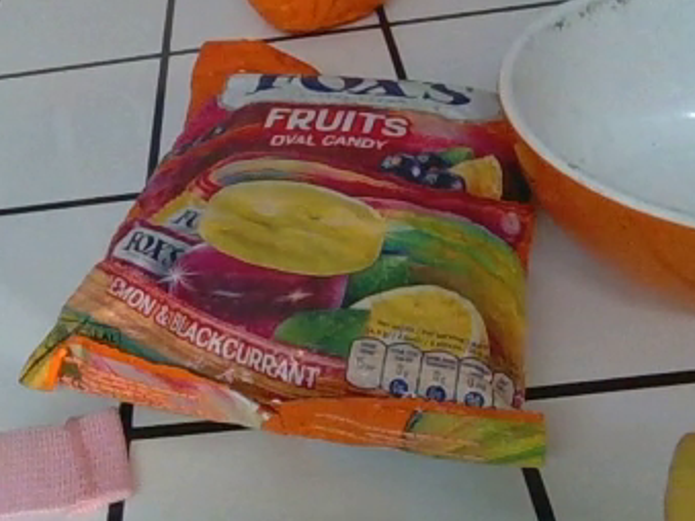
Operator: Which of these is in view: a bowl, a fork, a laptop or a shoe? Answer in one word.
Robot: Bowl
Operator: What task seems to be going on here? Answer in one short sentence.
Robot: It may be picking up or sorting items on a tiled surface, but no action is clearly shown.
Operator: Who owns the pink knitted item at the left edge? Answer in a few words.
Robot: Can't tell from the photo.
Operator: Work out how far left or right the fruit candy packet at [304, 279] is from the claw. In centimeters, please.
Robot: 1.4 cm to the right
